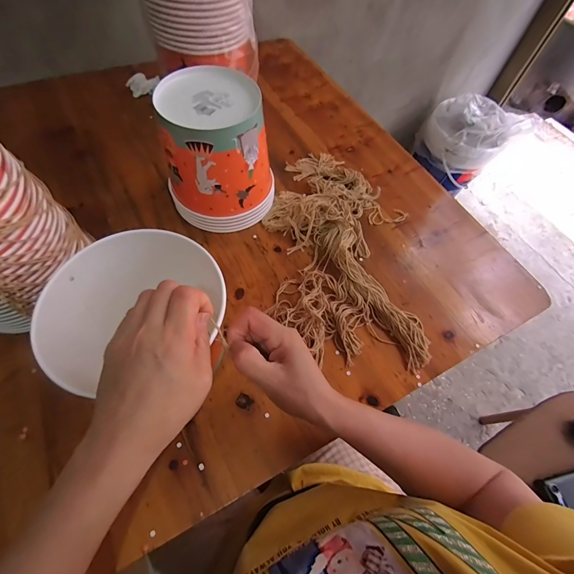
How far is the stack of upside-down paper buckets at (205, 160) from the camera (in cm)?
44.0
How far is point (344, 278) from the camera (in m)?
0.45
